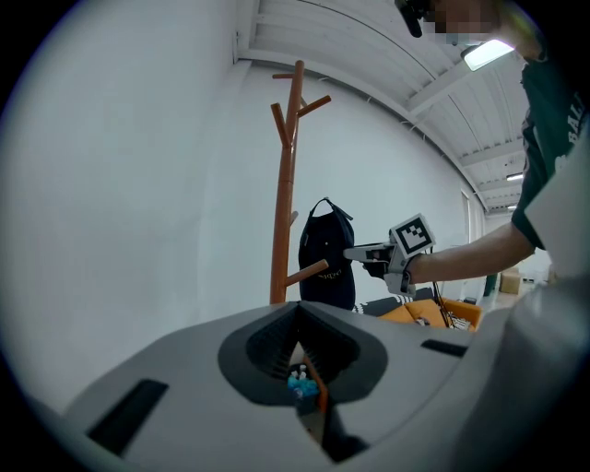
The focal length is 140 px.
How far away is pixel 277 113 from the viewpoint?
193 mm

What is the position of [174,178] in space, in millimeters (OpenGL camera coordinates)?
(-629, 302, -557)

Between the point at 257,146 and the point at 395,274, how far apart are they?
897mm

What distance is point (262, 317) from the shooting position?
0.260 feet

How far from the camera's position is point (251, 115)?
28.04 inches

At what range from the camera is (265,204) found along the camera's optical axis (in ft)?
2.440

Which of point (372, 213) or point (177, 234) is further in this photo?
point (372, 213)

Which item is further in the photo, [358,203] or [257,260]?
[358,203]

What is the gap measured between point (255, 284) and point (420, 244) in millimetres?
712

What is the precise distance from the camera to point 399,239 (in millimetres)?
224

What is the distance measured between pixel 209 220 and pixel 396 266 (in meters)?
0.770

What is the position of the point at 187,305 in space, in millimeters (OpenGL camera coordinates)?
(-556, -358, -566)

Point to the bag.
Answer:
[327, 258]

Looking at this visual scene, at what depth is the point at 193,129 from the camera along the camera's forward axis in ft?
1.898

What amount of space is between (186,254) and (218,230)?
20.7 cm

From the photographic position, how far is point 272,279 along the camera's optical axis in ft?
0.806

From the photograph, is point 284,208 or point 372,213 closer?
point 284,208

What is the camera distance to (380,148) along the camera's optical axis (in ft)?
3.319
